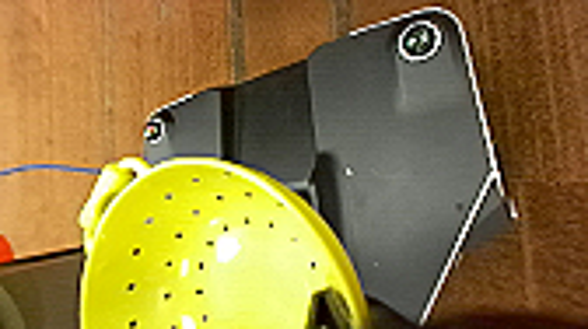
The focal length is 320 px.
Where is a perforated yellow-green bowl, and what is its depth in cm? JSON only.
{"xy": [215, 253], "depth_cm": 16.0}
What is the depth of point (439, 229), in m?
0.396
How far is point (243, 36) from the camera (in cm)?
91.8
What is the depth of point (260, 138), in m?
0.570
